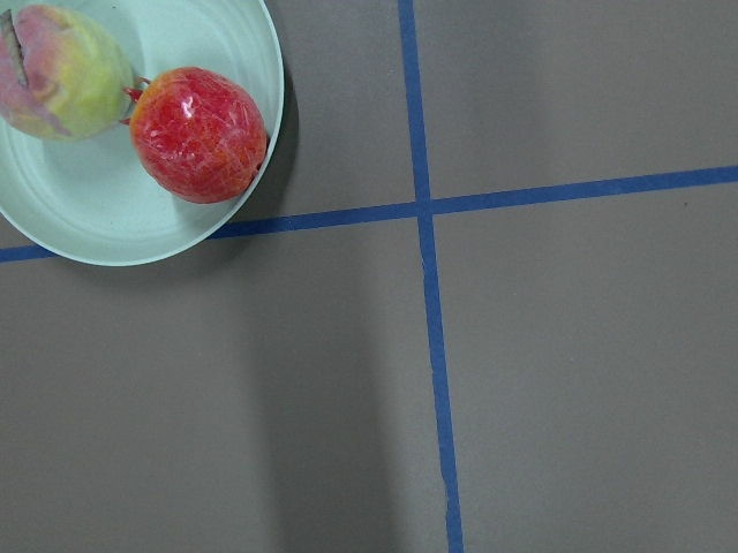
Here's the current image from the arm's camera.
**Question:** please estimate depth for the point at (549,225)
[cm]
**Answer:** Approx. 34.9 cm

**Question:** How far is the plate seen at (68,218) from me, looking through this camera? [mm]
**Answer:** Approx. 369 mm

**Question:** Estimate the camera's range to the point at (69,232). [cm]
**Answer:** Approx. 36.5 cm

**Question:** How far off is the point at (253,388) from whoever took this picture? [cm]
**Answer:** Approx. 37.5 cm

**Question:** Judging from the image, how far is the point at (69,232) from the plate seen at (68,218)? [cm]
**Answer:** Approx. 1.1 cm

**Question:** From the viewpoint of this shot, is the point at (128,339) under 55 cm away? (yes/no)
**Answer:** Yes

